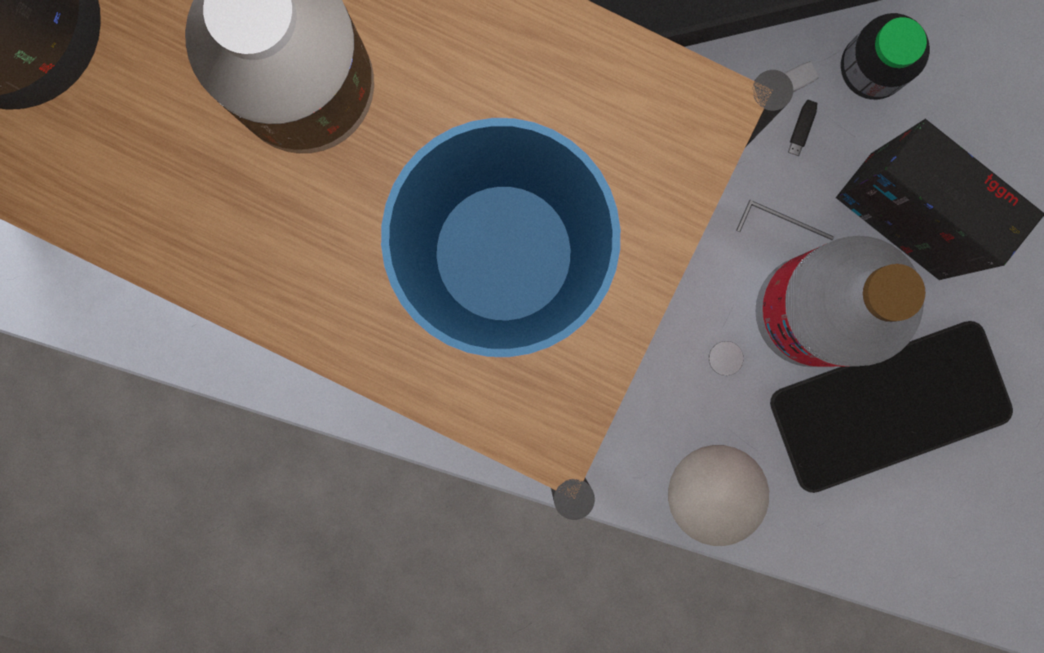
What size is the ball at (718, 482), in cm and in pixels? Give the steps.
True span ≈ 6.5 cm
Endpoints: (718, 445), (718, 545)
Span in the image = 545 - 445 = 100 px
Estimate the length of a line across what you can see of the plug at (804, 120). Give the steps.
True span ≈ 3.7 cm
Endpoints: (793, 153), (812, 101)
Span in the image = sqrt((812 - 793)^2 + (153 - 101)^2) = 55 px
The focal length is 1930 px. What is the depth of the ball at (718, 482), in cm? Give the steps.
Distance = focal length * true span / span in the image = 1930 * 6.5 / 100 = 125.5 cm
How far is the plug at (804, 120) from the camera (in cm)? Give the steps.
Distance = focal length * true span / span in the image = 1930 * 3.7 / 55 = 129.8 cm
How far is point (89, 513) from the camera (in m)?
2.034
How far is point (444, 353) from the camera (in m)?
0.812
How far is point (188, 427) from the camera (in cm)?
203.6
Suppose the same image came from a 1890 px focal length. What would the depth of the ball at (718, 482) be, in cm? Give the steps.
Distance = focal length * true span / span in the image = 1890 * 6.5 / 100 = 122.8 cm
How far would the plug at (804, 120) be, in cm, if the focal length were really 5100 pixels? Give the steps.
Distance = focal length * true span / span in the image = 5100 * 3.7 / 55 = 343.1 cm
